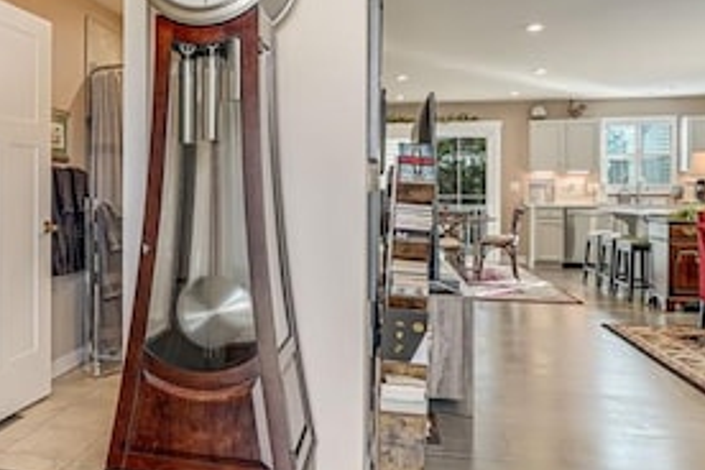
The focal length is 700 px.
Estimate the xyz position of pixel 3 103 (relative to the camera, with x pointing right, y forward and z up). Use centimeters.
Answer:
(-164, 299, 62)

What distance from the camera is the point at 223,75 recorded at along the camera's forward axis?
6.19 ft

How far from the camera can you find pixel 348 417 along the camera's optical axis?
93.4 inches

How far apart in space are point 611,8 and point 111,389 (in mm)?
4497

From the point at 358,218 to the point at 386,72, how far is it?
601 cm

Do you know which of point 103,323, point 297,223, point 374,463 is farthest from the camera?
point 103,323

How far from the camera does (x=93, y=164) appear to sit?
425 cm

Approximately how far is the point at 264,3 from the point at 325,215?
2.32 ft

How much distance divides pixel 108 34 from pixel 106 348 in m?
2.19

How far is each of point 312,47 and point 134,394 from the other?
123 cm

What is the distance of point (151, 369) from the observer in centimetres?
194

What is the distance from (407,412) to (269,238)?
110cm

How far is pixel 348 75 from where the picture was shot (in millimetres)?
2288

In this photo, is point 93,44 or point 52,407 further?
point 93,44

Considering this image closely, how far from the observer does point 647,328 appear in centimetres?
631

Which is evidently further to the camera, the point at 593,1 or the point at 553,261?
the point at 553,261

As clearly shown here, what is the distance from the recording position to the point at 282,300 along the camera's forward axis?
85.8 inches

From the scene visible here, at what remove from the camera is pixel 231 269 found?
2.01m

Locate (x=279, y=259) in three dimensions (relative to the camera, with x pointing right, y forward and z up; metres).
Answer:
(-0.24, 2.15, -0.07)

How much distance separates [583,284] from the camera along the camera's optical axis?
901 centimetres

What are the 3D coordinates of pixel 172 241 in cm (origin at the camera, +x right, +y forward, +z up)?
(-53, 199, -2)

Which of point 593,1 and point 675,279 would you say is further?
point 675,279

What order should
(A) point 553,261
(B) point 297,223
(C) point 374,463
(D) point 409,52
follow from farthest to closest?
(A) point 553,261, (D) point 409,52, (C) point 374,463, (B) point 297,223
